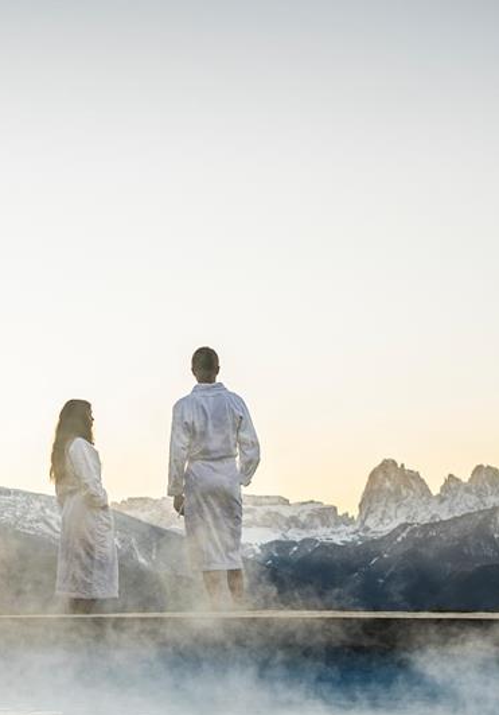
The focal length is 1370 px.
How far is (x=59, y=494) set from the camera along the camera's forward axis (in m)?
10.9

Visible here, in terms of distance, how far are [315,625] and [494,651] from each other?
944 millimetres

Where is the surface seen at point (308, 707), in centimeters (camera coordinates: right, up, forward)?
(29, -170, 667)

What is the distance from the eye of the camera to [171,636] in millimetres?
7473

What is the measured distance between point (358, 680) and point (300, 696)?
0.31 m

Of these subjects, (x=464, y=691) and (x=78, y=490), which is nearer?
(x=464, y=691)

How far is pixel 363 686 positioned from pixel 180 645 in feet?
3.52

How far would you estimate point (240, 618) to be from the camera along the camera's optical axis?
725 centimetres

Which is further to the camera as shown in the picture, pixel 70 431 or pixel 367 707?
pixel 70 431

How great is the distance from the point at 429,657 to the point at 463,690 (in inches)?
11.8

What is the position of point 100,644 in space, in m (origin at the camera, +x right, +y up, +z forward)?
(-0.84, -1.61, 7.71)

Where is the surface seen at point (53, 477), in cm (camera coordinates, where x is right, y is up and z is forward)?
(-152, -92, 1059)

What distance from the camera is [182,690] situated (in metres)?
7.14

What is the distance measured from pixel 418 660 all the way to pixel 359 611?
48.6 inches

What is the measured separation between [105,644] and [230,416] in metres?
2.60

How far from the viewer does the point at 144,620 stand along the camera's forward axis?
767 cm

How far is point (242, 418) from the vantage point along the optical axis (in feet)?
32.7

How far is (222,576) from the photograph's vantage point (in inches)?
390

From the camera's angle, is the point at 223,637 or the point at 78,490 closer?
the point at 223,637

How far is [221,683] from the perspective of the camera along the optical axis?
23.6 feet

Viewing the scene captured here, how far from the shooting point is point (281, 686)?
23.0 feet
